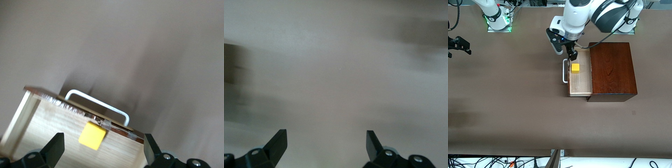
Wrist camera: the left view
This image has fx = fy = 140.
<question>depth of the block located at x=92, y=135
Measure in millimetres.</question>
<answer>317 mm</answer>
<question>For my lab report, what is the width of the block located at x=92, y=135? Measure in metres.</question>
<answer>0.052 m</answer>
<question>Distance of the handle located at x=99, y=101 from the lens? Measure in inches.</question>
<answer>13.7 in</answer>
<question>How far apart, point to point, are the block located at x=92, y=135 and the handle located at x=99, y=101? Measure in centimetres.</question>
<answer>8.2 cm</answer>
